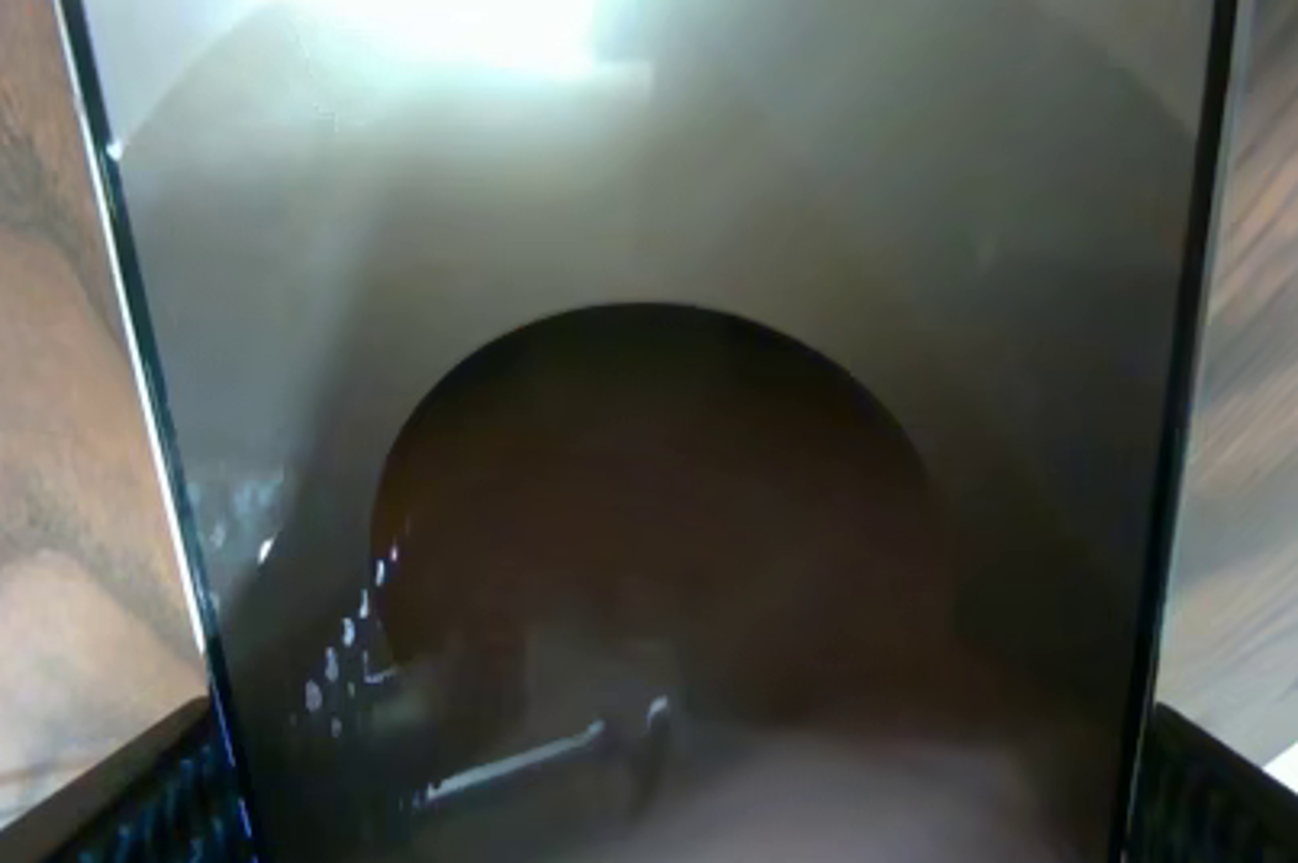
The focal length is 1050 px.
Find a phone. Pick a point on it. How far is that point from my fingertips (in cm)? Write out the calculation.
Where the fingertips would meet: pixel (695, 761), depth ≈ 9.5 cm
Phone: pixel (655, 175), depth ≈ 7.6 cm
Forward = object depth - fingertip depth = 7.6 - 9.5 = -1.9 cm
Right of the fingertips ≈ -0.3 cm
Down from the fingertips ≈ -4.9 cm
Distance = √(forward² + right² + down²) = √((-1.9)² + (-0.3)² + (-4.9)²) = 5.3 cm
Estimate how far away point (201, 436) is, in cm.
8.4
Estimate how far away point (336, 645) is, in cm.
8.9
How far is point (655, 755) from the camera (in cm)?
9.2
